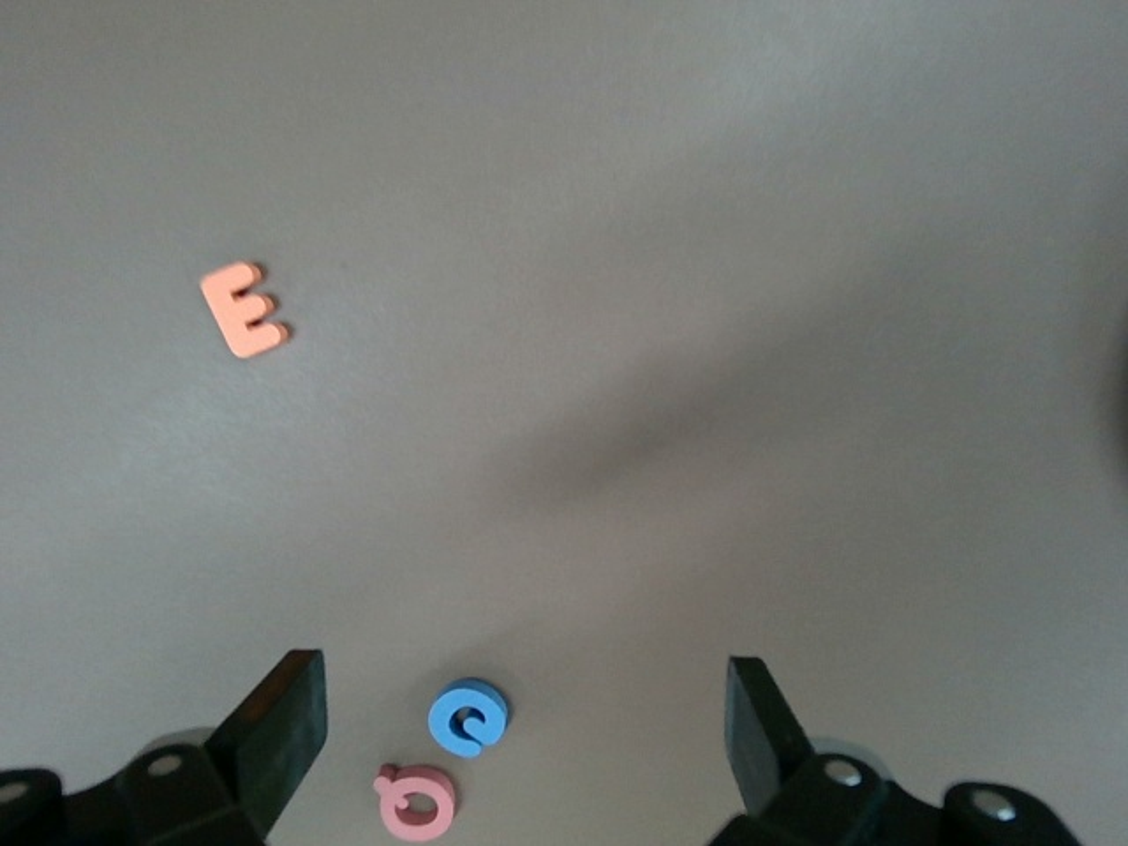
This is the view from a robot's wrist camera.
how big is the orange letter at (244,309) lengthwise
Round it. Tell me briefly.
Roughly 3 cm.

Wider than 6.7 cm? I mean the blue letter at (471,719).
No.

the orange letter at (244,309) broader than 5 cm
No.

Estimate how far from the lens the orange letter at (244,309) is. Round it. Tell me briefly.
Roughly 25 cm.

